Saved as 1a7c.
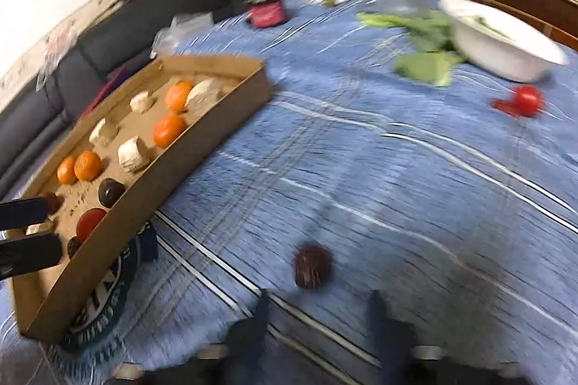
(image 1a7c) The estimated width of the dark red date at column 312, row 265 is 0.021 m.
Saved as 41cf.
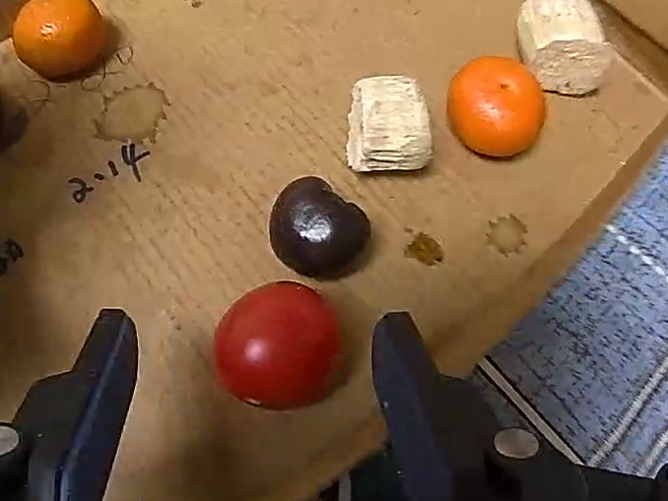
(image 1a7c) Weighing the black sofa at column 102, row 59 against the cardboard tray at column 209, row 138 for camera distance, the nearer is the cardboard tray.
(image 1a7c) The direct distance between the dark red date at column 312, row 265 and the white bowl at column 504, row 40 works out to 0.258 m.
